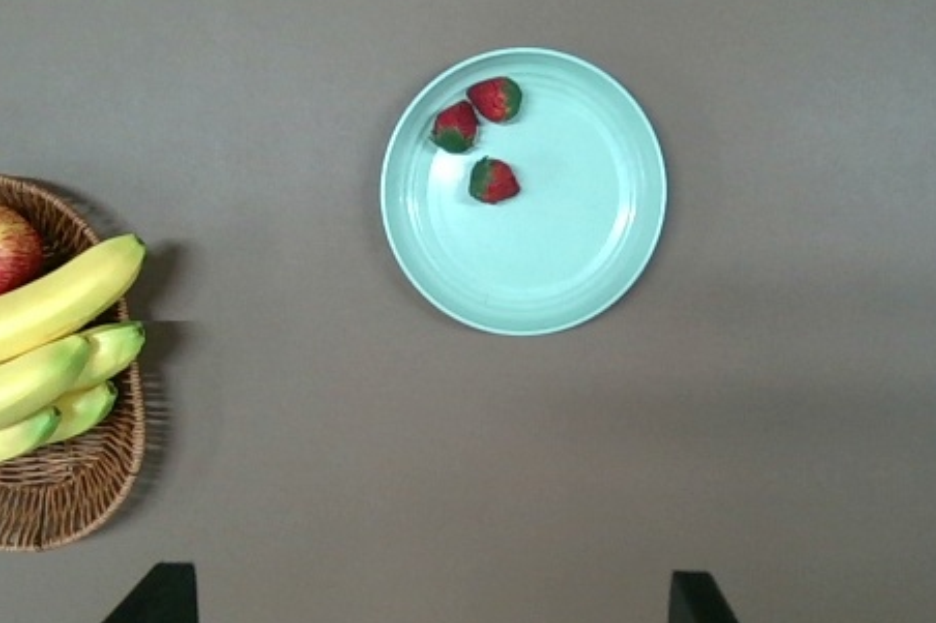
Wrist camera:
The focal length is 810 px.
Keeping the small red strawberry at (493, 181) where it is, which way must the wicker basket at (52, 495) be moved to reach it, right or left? right
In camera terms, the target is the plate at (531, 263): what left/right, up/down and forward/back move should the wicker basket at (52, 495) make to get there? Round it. 36cm right, 18cm up, 3cm back
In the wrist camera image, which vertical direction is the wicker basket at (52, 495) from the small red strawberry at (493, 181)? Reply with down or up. down
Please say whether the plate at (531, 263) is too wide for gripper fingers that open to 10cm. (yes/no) yes
